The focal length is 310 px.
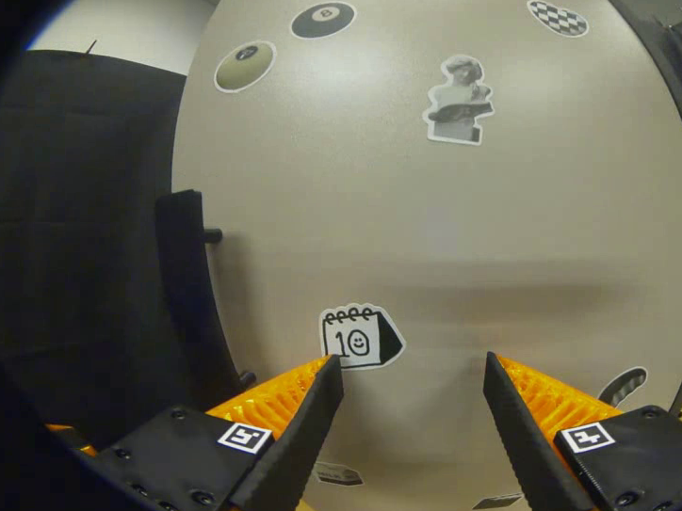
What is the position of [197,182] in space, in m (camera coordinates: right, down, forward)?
(-0.096, -0.050, 0.174)

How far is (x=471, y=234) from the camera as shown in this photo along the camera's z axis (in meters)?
0.140

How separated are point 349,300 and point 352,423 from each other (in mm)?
90

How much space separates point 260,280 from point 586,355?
0.200 metres

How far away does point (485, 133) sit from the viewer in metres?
0.135

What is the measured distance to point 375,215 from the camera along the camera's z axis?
0.491 ft

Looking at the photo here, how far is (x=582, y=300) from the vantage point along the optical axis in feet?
0.415

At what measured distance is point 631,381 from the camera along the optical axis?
0.382ft

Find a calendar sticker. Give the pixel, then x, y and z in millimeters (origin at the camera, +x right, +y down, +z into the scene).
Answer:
[357,337], at (7, 49, 154)

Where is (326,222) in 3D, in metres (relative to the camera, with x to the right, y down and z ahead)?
(-0.008, -0.019, 0.155)

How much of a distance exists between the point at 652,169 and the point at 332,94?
0.218 metres

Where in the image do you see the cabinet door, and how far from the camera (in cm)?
(449, 248), 14.2 cm

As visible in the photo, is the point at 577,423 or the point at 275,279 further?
the point at 275,279

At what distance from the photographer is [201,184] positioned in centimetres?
17.3

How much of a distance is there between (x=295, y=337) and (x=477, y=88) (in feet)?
0.630

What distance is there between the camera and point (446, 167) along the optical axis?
0.141m

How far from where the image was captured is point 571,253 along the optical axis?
0.417ft

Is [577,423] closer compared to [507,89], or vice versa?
[577,423]

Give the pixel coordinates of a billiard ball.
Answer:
(322, 20)
